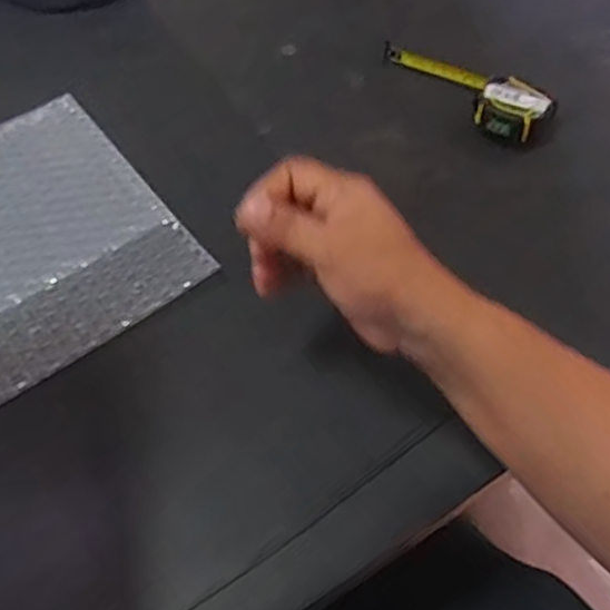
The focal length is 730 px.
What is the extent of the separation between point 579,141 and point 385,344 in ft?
2.215

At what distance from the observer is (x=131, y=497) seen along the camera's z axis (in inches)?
16.79

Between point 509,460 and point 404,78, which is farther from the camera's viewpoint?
point 404,78

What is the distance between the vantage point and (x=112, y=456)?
1.432 ft

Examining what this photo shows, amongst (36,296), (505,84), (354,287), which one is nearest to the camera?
(354,287)

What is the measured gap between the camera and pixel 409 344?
36.1 centimetres

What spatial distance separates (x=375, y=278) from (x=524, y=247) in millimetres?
222

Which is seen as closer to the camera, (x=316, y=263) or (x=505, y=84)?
(x=316, y=263)

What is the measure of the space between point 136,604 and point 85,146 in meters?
0.331

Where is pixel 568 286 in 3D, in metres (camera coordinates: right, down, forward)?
(0.189, -0.013, 0.513)

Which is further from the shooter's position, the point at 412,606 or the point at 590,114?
the point at 590,114

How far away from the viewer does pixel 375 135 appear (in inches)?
21.89

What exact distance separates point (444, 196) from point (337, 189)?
20.3 cm

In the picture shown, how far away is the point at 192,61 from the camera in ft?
2.056

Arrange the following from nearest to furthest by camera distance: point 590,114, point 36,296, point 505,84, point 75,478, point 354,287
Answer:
point 354,287 < point 75,478 < point 36,296 < point 505,84 < point 590,114

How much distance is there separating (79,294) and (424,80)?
33.5cm

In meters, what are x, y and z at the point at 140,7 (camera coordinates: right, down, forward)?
(-0.146, -0.264, 0.639)

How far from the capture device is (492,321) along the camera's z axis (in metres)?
0.337

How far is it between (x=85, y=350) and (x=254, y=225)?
0.162m

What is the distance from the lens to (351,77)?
0.613 metres

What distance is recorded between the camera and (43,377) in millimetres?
452

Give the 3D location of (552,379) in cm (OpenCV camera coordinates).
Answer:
(11.6, 3.5, 34.0)

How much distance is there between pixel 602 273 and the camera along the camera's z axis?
19.62 inches
